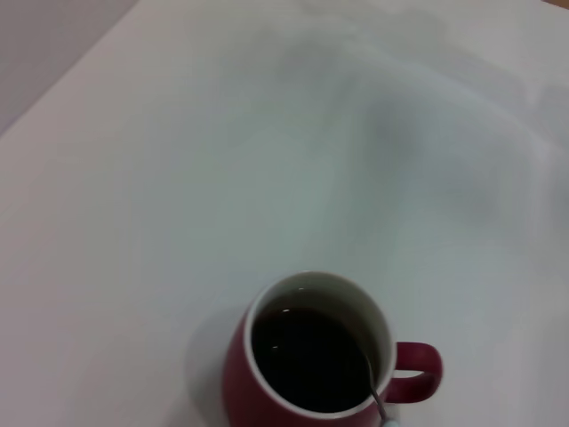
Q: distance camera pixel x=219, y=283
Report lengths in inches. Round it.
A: ~15 in.
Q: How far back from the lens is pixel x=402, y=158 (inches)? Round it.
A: ~19 in.
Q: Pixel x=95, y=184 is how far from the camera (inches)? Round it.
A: ~16 in.
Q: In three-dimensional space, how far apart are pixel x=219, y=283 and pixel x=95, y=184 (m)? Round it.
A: ~0.13 m.
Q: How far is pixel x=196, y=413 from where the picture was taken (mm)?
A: ~326 mm.
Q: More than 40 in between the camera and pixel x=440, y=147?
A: No.
